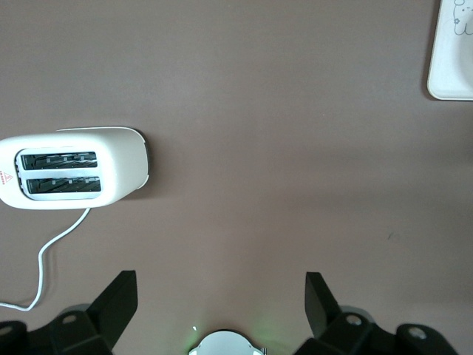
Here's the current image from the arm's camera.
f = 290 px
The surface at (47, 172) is twelve centimetres above the table.
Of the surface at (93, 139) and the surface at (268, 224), the surface at (268, 224) is lower.
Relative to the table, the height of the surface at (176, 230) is zero centimetres.
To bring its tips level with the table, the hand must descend forty-six centimetres.
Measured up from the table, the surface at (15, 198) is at fifteen centimetres.
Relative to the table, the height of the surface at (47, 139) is fourteen centimetres.
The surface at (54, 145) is fourteen centimetres above the table.
